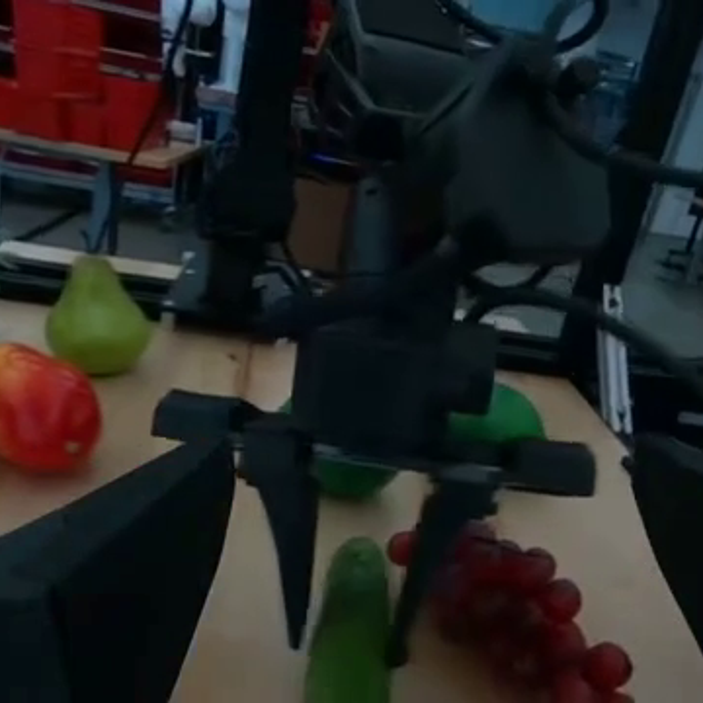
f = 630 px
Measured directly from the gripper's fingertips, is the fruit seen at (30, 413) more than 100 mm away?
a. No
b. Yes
b. Yes
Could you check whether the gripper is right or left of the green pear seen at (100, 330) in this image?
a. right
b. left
a. right
